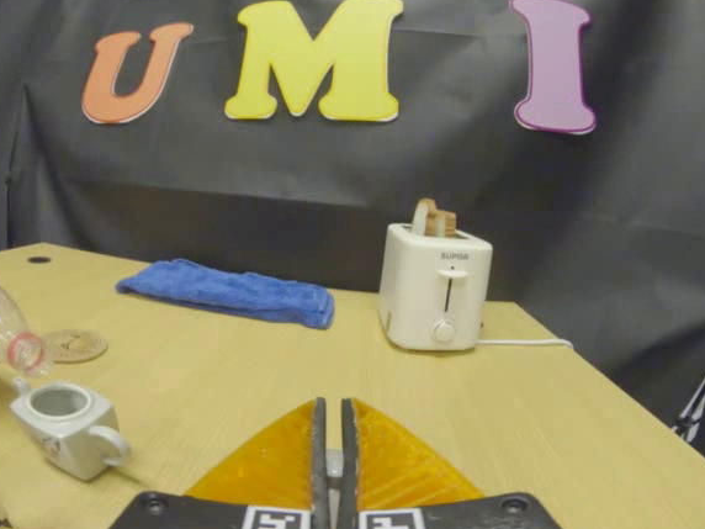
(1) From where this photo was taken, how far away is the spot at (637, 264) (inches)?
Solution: ~23.0 inches
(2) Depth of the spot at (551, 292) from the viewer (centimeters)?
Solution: ~67.0 centimeters
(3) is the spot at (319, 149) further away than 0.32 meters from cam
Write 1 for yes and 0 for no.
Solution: 1
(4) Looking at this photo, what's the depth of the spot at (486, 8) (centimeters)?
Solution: ~56.0 centimeters
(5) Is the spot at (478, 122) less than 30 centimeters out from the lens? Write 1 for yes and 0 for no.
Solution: 0
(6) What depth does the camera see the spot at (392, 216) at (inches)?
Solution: ~27.4 inches
